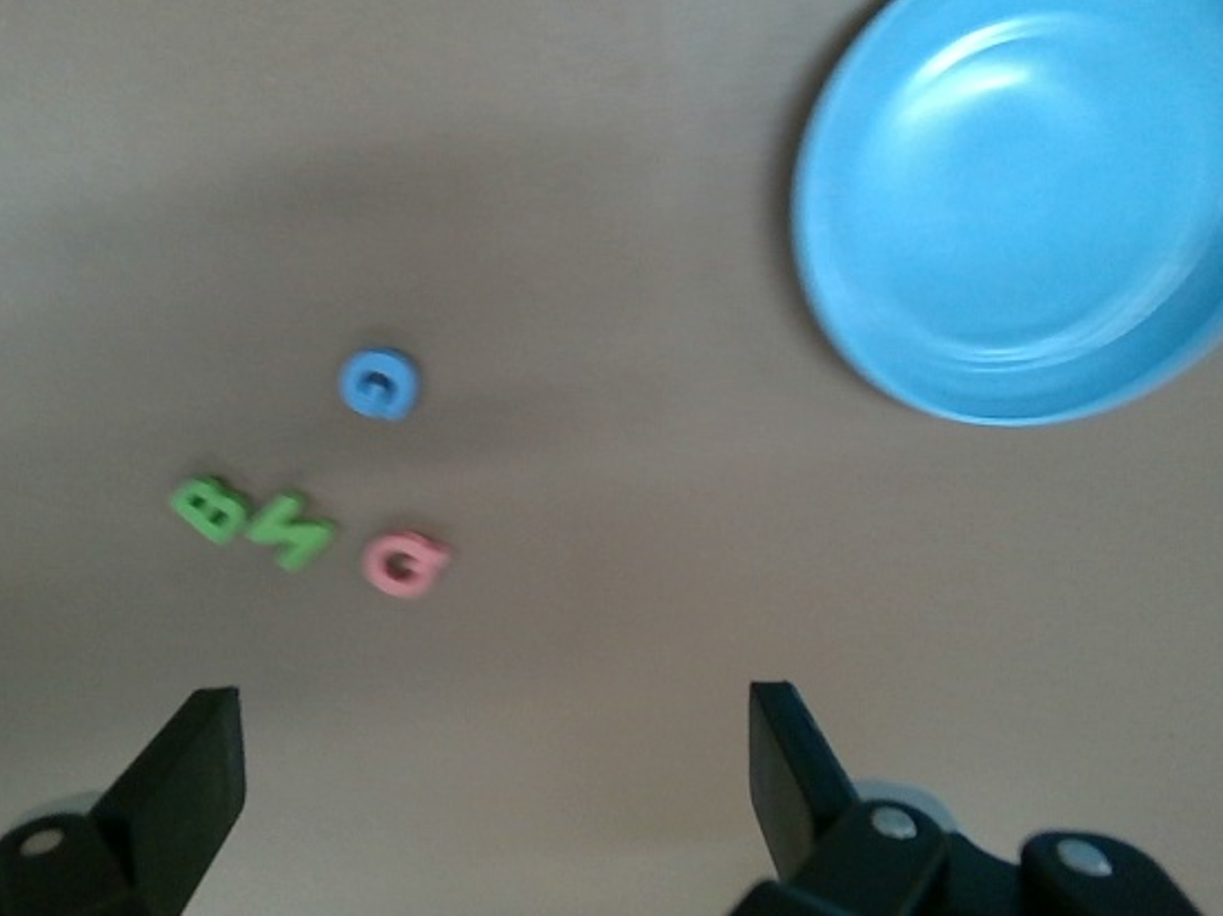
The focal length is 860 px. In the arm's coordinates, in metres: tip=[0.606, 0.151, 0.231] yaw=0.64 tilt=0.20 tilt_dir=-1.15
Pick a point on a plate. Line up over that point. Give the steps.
Plate: pixel (1037, 158)
Spot straight below the gripper: (543, 359)
Gap right in the image ≈ 0.206 m
Gap up in the image ≈ 0.086 m
Image right, in the arm's axes = (cos(yaw), sin(yaw)) = (cos(0.64), sin(0.64)) = (0.802, 0.597)
Image up, in the arm's axes = (-sin(yaw), cos(yaw)) = (-0.597, 0.802)
Move = gap right * image right + gap up * image up = 0.206 * (0.802, 0.597) + 0.086 * (-0.597, 0.802) = (0.114, 0.192) m
Goal = tip + move = (0.606, 0.151) + (0.114, 0.192) = (0.720, 0.343) m
Distance to move = sqrt(0.114^2 + 0.192^2) = 0.223 m
Lined up already (within 0.02 m)? 0.223 >= 0.02, so no
